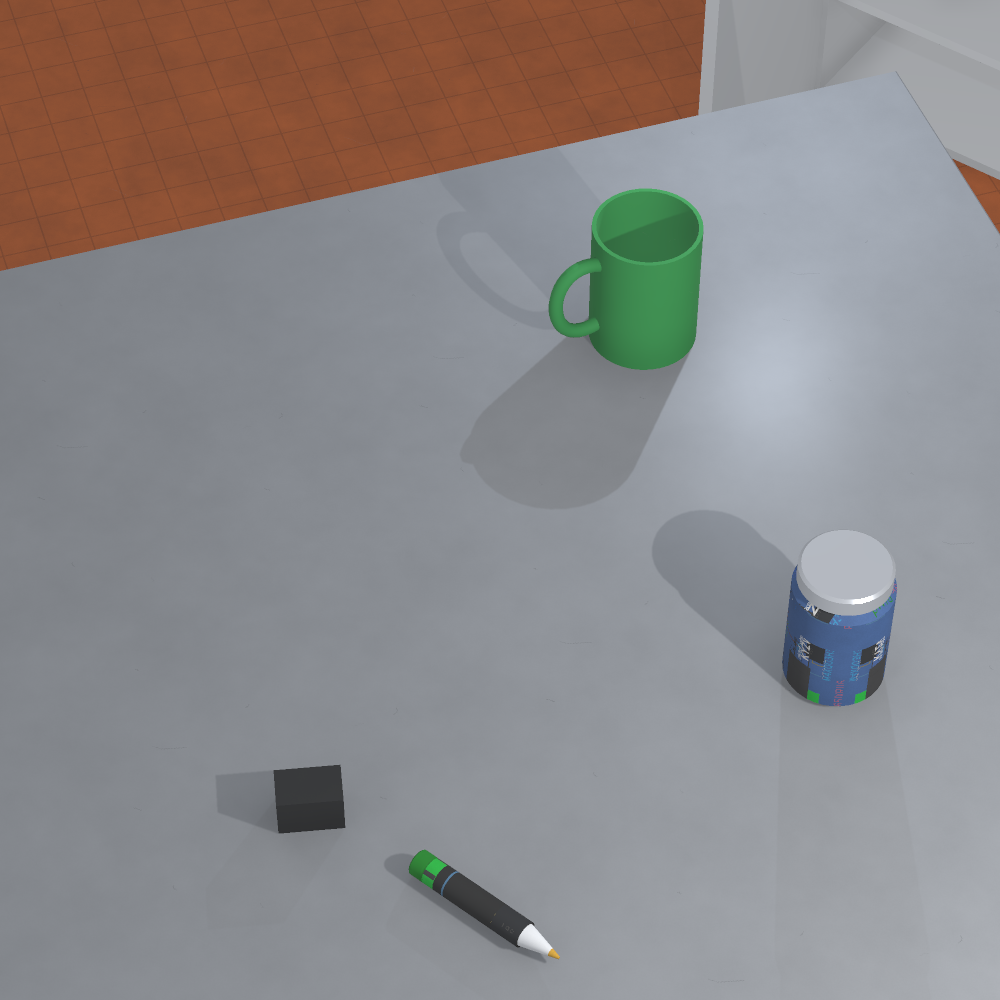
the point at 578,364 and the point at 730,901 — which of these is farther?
the point at 578,364

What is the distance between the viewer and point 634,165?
2267 mm

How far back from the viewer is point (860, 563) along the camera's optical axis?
187.2 cm

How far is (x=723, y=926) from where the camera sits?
1822 mm

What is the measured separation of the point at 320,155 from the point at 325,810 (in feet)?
4.739

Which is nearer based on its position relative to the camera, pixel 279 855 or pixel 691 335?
pixel 279 855

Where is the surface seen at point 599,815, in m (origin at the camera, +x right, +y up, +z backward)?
(0.061, -0.194, -1.876)

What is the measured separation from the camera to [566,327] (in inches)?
82.82

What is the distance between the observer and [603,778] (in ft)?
6.215

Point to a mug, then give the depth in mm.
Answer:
(638, 280), 2063 mm

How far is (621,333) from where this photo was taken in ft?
6.909

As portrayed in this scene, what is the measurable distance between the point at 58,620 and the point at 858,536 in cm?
51.9

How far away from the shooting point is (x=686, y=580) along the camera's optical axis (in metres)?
2.001

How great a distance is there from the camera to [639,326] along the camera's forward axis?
6.876 feet

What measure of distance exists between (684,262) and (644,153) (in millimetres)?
236

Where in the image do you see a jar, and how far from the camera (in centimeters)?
(839, 618), 186.5 centimeters

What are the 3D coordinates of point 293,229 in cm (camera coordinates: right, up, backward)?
(-15.0, 19.7, -222.1)

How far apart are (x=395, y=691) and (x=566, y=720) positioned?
0.111 m
